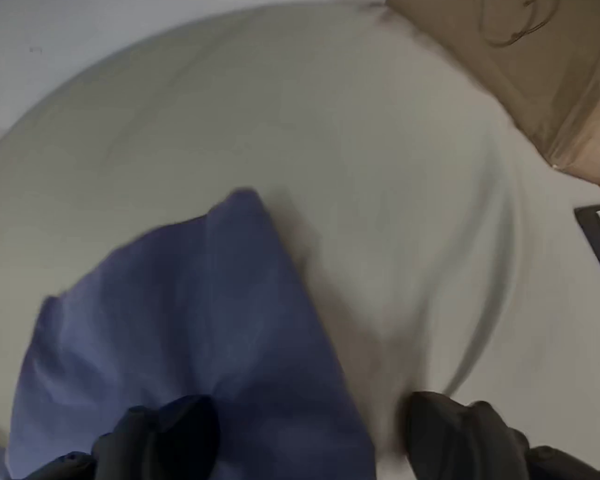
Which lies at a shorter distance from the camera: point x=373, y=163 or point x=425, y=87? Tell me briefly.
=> That's point x=373, y=163.
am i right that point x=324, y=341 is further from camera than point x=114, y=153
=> No
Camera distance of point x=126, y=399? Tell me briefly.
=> Roughly 0.098 meters.
